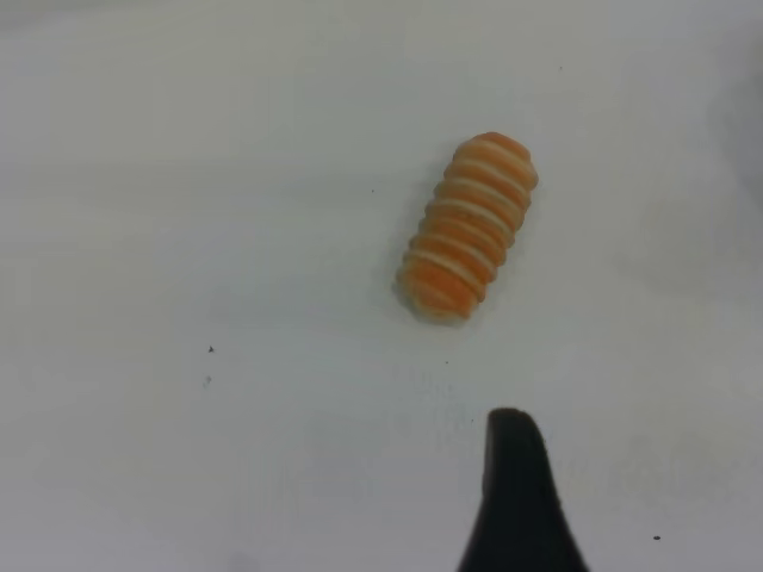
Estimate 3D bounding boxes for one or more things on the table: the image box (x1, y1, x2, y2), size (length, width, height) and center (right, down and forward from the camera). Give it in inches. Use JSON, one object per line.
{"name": "orange ridged croissant", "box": [397, 132, 538, 319], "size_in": [5.7, 2.4, 1.6], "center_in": [2.4, -1.6, 19.8]}

